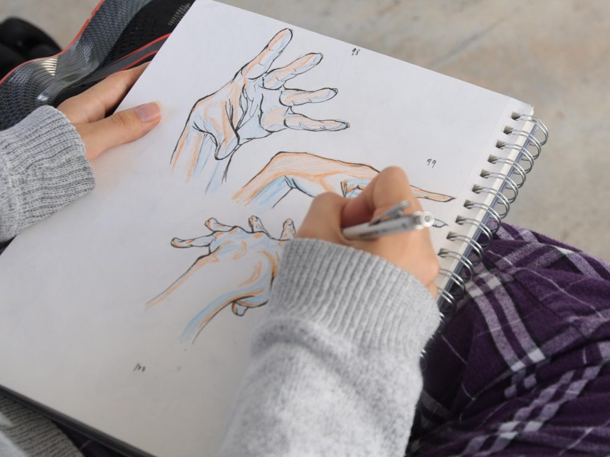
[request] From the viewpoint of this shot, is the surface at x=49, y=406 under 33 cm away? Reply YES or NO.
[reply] NO
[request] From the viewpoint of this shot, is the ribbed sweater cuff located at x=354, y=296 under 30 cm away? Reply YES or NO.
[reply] NO
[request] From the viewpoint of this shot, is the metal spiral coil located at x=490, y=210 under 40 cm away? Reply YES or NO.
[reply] NO
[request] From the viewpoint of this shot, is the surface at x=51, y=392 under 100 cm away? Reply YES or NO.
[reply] YES
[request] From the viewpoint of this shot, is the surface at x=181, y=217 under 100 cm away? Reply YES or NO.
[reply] YES
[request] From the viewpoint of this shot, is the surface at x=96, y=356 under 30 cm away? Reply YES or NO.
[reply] NO
